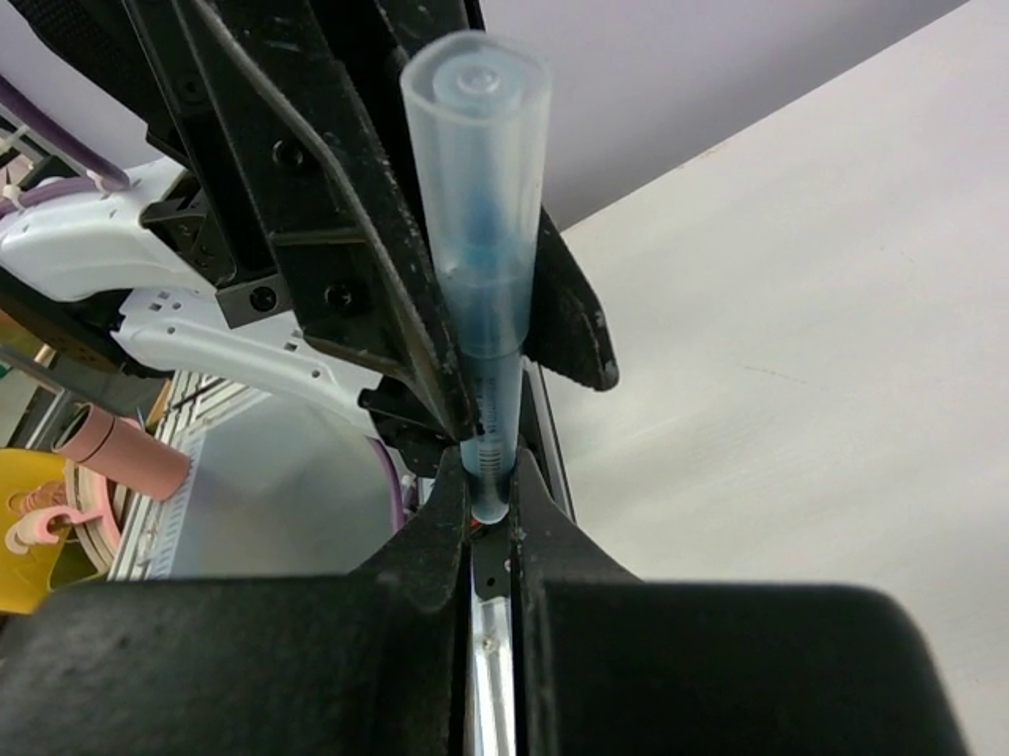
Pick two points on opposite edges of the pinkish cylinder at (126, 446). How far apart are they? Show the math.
True span ≈ 6.7 cm
Edge pixels: (110, 479), (137, 425)
Span in pixels = √((137 - 110)² + (479 - 425)²) = 60 px
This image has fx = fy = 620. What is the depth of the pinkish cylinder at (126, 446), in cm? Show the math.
Distance = focal length × true span / span in pixels = 620 × 6.7 / 60 = 69.2 cm
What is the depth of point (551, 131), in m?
0.614
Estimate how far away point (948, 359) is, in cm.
36.4
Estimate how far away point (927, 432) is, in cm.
34.8
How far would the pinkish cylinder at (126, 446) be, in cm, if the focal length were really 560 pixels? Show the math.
Distance = focal length × true span / span in pixels = 560 × 6.7 / 60 = 62.5 cm
